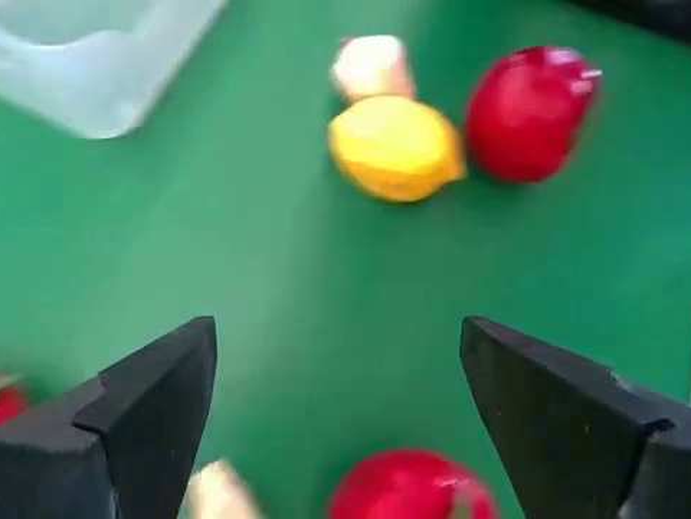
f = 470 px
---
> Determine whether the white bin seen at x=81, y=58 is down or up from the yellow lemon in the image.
up
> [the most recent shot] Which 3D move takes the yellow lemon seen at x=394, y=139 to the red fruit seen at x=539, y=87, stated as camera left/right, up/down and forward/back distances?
right by 7.0 cm, then up by 2.4 cm, then back by 0.7 cm
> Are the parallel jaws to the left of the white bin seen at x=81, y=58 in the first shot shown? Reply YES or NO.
NO
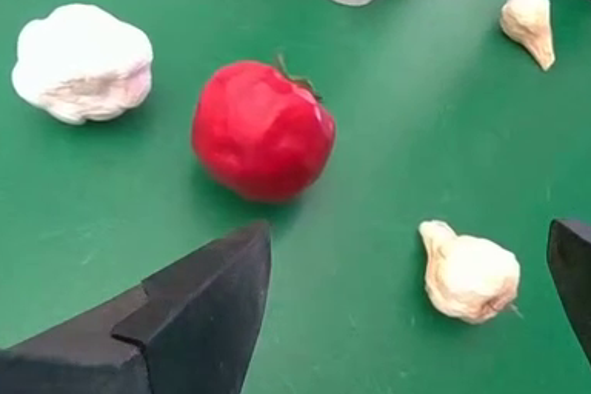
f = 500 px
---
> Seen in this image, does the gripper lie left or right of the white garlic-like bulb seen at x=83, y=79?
right
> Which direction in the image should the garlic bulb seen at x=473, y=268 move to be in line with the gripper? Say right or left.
left
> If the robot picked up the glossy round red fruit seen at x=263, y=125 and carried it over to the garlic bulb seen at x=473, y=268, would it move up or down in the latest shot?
down
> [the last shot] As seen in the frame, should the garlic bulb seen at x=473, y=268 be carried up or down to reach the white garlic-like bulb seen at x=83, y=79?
up
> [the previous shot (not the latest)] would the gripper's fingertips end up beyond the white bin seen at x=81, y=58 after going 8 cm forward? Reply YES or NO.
NO
